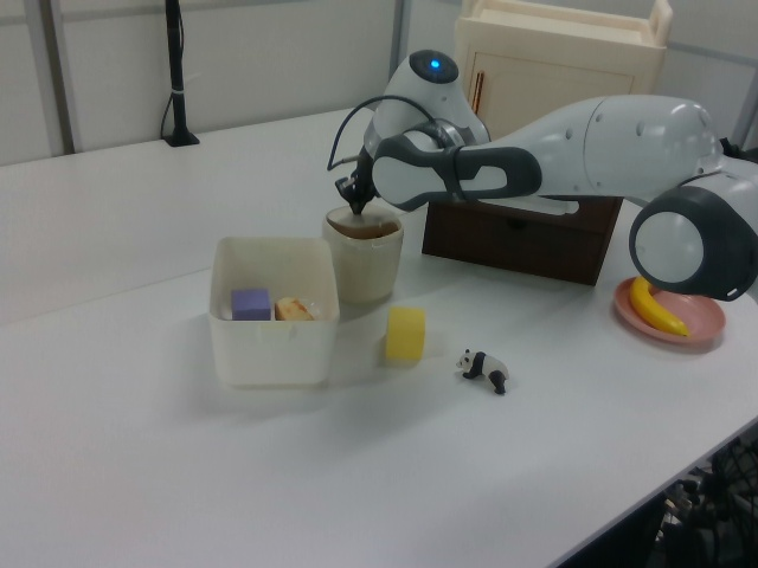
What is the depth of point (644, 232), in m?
0.678
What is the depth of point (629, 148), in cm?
73.1
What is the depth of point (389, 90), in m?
0.993
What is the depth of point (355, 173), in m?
1.145
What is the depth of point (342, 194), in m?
1.158
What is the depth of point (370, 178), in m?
1.125
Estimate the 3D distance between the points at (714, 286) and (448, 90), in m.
0.445
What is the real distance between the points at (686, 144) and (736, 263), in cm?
13.5
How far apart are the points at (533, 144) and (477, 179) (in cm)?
7.8
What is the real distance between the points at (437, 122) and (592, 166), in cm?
26.5
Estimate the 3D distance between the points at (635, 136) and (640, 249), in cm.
12.2
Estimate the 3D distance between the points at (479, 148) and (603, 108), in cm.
14.6
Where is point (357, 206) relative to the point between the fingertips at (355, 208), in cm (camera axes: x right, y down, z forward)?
0.3, -0.2, -2.2
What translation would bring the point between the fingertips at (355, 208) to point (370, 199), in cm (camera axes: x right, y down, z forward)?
2.5, -1.2, -3.8
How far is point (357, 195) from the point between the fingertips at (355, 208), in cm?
5.5
